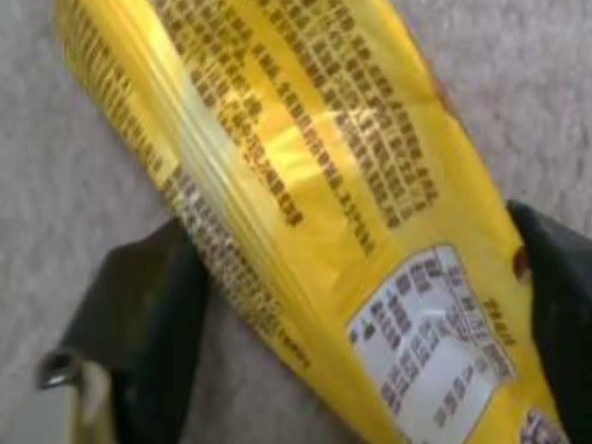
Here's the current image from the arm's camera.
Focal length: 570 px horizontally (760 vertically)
* **estimated depth of point x=42, y=5:** 15.2 centimetres
* **point x=107, y=177-point x=183, y=268 closer to camera:** Point x=183, y=268
* **3D dist point x=173, y=293 to point x=183, y=268:** 0.6 centimetres
* **point x=582, y=390 camera range:** 9.9 centimetres
* **estimated depth of point x=173, y=293:** 10.5 centimetres
* **viewer distance to point x=132, y=275:** 10.4 centimetres
